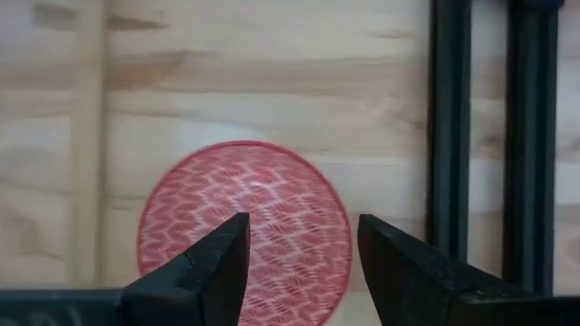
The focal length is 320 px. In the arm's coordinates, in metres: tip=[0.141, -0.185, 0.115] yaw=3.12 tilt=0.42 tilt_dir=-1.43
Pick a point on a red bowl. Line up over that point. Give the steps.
Red bowl: at (290, 190)
Where the gripper would land: (303, 206)
Gap right in the picture ≈ -0.010 m
Gap up in the picture ≈ 0.012 m
Picture right, in the arm's axes = (cos(yaw), sin(yaw)) = (cos(3.12), sin(3.12)) = (-1.000, 0.022)
Picture up, in the arm's axes = (-sin(yaw), cos(yaw)) = (-0.022, -1.000)
Move = gap right × picture right + gap up × picture up = -0.010 × (-1.000, 0.022) + 0.012 × (-0.022, -1.000) = (0.010, -0.012) m
Goal = tip + move = (0.141, -0.185) + (0.010, -0.012) = (0.151, -0.197) m
Distance to move = √(0.010² + (-0.012)²) = 0.016 m
Already lined up (within 0.02 m)? 0.016 < 0.02, so yes
